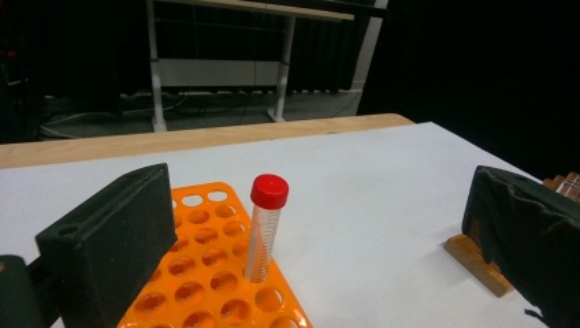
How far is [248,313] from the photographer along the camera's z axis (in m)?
0.18

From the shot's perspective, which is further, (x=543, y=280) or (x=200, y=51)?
(x=200, y=51)

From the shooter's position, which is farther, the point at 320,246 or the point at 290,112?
the point at 290,112

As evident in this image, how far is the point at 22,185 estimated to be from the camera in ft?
1.01

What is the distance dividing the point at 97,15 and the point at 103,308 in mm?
1613

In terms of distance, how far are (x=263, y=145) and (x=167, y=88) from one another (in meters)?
1.88

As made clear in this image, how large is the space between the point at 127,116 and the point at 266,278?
187.5 centimetres

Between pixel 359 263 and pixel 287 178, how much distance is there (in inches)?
5.81

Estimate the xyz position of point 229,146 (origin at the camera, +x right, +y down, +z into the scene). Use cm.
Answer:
(-9.0, -2.6, 44.2)

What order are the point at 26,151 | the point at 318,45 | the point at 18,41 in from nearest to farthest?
the point at 26,151
the point at 18,41
the point at 318,45

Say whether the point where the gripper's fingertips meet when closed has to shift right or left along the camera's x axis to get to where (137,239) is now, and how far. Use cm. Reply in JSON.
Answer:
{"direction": "left", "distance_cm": 4.8}

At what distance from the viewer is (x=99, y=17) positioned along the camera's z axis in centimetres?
128.4

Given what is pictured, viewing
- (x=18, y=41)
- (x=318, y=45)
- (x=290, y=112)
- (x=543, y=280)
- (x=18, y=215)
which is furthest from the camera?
(x=318, y=45)

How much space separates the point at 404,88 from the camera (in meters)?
1.38

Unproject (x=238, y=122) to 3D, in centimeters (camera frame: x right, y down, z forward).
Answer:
(-33.2, -27.4, 192.4)

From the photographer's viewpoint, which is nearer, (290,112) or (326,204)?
(326,204)

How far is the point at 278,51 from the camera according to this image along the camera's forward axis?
7.021 feet

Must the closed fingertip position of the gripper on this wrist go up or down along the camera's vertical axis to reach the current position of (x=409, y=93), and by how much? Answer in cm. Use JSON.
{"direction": "up", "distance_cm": 33.1}

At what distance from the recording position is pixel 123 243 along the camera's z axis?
0.07m

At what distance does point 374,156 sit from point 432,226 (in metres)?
0.16

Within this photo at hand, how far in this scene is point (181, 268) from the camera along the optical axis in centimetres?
20.6

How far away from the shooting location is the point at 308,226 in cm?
32.5

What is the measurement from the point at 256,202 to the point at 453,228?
0.967 ft

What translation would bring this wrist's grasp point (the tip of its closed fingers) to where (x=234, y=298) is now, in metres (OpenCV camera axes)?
(-0.045, 0.078, 0.075)

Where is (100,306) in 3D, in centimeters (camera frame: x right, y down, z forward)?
(-4.0, 3.0, 6.2)

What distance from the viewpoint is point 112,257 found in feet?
0.21

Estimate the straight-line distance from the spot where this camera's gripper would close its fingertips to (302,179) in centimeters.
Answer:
28.6
